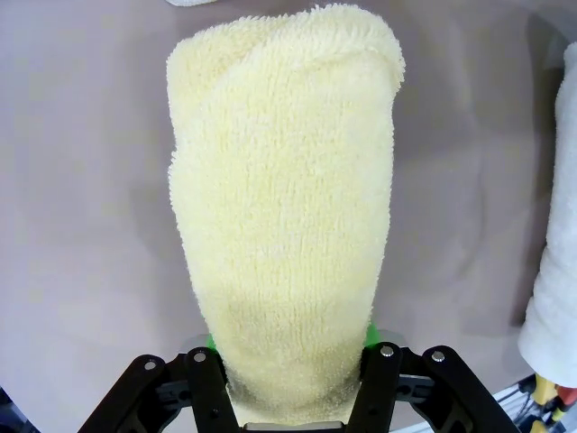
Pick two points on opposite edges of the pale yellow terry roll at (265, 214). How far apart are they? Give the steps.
Actual size ≈ 6.1 cm
Edges: (176, 214), (388, 214)
Size in pixels = 388 − 176 = 212 px
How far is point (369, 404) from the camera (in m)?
0.078
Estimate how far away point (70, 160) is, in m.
0.147
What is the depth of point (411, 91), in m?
0.141
